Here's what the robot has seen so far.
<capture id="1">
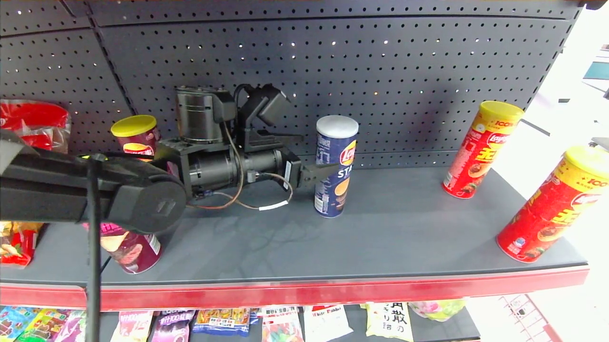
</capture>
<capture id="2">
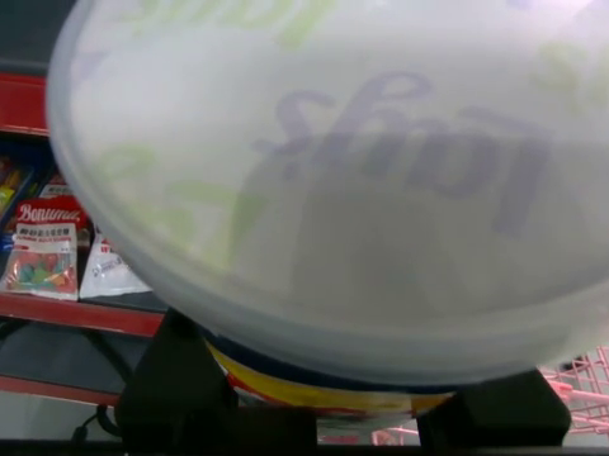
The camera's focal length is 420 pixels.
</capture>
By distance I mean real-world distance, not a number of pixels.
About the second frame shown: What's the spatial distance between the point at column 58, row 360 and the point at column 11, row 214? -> Around 44 centimeters.
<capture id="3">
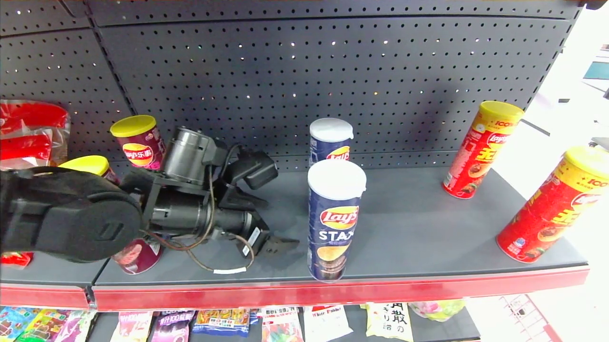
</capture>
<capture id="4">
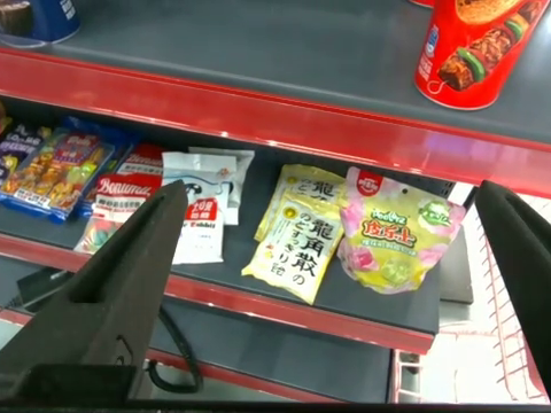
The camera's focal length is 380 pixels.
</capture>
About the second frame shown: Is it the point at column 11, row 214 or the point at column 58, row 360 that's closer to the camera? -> The point at column 11, row 214.
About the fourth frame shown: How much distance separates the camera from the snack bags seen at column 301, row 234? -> Around 67 centimeters.
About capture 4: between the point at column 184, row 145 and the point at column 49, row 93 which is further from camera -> The point at column 184, row 145.
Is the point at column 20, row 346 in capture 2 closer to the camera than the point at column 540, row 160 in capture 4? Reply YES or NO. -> NO.
